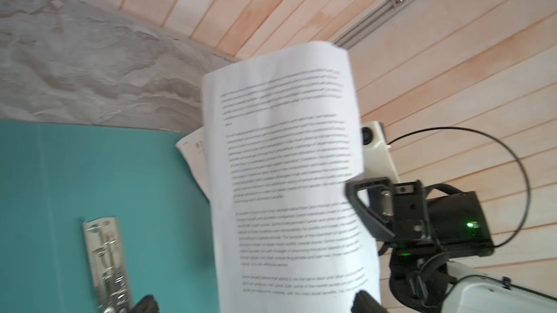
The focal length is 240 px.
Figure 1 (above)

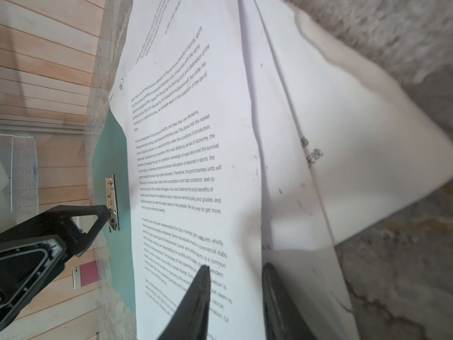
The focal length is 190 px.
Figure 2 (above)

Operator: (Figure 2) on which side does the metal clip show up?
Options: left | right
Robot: left
